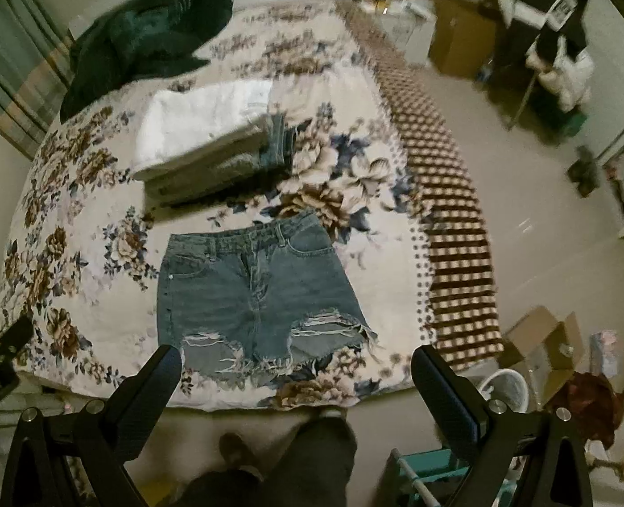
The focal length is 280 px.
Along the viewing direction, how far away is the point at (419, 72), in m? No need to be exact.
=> About 1.63 m.
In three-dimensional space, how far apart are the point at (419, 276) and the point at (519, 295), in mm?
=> About 943 mm.
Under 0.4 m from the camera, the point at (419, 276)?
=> Nope.
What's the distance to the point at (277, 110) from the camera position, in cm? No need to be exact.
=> About 78 cm.
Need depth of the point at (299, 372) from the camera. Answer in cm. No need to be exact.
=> About 56 cm.
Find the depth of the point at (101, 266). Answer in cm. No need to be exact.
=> About 64 cm.
